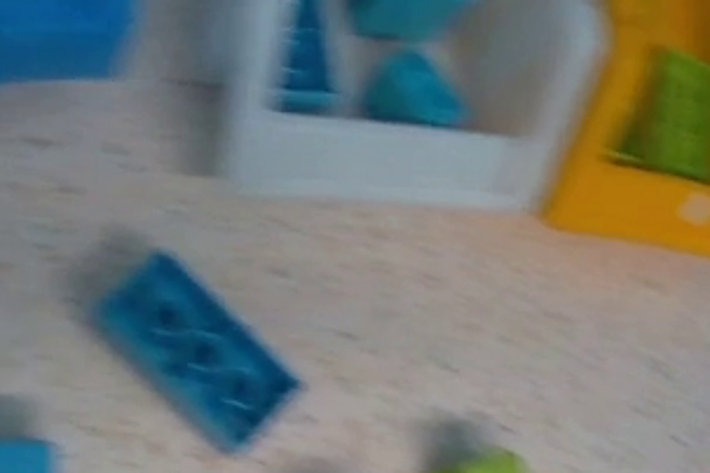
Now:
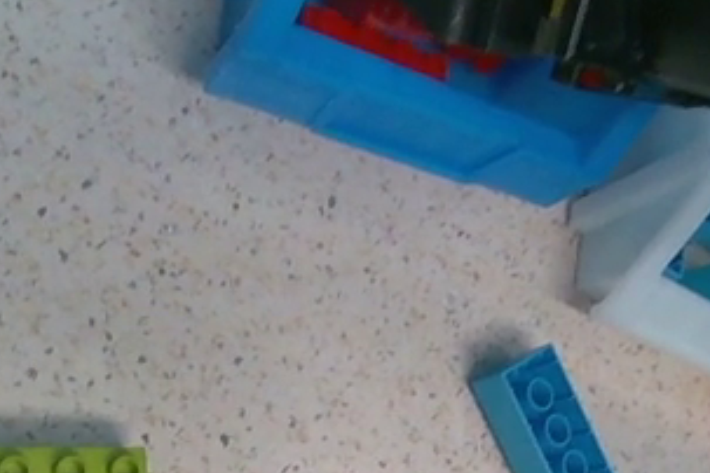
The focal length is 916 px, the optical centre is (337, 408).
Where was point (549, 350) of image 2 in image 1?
[162, 257]
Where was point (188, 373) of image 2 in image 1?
out of view
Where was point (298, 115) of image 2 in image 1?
out of view
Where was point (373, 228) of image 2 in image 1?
out of view
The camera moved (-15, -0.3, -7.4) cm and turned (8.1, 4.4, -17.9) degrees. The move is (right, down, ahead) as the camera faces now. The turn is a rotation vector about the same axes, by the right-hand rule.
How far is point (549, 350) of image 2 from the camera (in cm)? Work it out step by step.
Same point in image 1: (162, 257)
Lens distortion: small
Without the rotation = (162, 257) rotated by (-8.1, -4.4, 17.9) degrees = (128, 327)
Shift in x = 128 − 549 = -421 px
Pixels from centre = 128 − 337 = -209 px
Depth = (focal length × move right − pixels from centre × move ahead) ÷ shift = (916 × (-15) − (-209) × (-7.4)) ÷ (-421) = (-13740 − 1546.6) ÷ (-421) = -15286.6 ÷ (-421) = 36.3 cm
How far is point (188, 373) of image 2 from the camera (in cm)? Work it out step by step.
Same point in image 1: out of view, so can't triangulate
Depth by eye ≈ 31.0 cm
